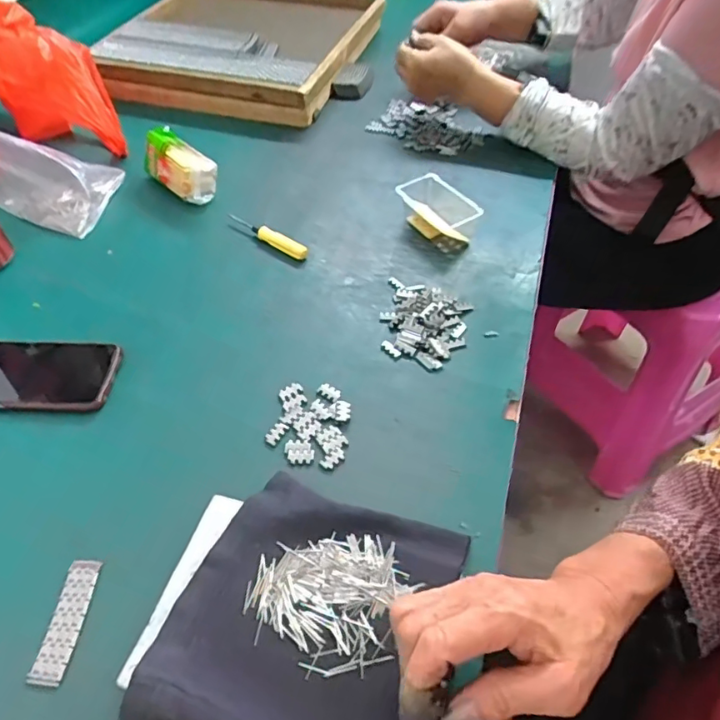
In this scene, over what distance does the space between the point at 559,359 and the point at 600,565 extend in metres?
0.737

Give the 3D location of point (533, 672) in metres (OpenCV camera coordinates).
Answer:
(0.089, 0.160, 0.281)

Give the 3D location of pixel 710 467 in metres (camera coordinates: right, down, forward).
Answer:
(0.233, 0.071, 0.367)

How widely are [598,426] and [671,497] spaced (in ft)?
2.427

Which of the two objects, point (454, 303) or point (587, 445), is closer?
point (454, 303)

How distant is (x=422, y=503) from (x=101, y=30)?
1147 millimetres

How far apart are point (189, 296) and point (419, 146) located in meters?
0.389

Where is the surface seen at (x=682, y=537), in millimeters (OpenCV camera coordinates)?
(199, 109, 340)

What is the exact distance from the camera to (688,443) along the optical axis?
44.37 inches

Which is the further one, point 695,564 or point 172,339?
point 172,339

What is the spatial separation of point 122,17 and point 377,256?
88.0 centimetres

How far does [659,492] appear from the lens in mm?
368

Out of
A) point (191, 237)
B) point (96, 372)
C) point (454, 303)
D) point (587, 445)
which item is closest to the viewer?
point (96, 372)

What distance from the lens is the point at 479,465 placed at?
0.454 m

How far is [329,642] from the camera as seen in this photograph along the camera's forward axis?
0.359m

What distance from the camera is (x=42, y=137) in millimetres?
773

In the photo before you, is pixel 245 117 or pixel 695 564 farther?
pixel 245 117

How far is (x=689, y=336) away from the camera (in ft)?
2.914

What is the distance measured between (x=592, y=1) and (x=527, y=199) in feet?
1.137

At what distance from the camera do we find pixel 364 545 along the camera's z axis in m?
0.401

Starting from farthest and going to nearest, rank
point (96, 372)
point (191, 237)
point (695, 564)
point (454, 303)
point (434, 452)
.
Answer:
1. point (191, 237)
2. point (454, 303)
3. point (96, 372)
4. point (434, 452)
5. point (695, 564)

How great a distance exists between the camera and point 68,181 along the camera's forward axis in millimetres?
665

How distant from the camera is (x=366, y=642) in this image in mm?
358
